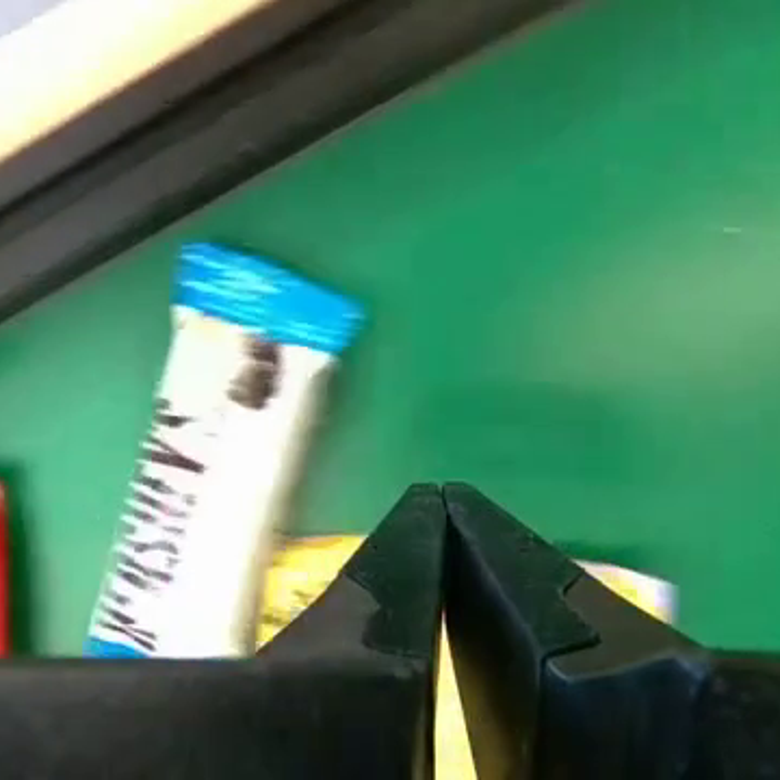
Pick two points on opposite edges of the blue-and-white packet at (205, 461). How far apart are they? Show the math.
Real size ≈ 3.2 cm
Edges: (141, 446), (297, 483)
Size in the image = √((297 − 141)² + (483 − 446)²) = 160 px
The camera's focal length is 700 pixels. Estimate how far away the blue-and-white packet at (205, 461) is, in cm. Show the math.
Depth = focal length × real size ÷ size in the image = 700 × 3.2 ÷ 160 = 14.0 cm
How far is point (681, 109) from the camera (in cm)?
12.8
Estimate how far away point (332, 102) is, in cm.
11.8
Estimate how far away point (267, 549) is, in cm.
14.1
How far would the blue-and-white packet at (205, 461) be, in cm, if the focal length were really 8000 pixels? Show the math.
Depth = focal length × real size ÷ size in the image = 8000 × 3.2 ÷ 160 = 160.0 cm
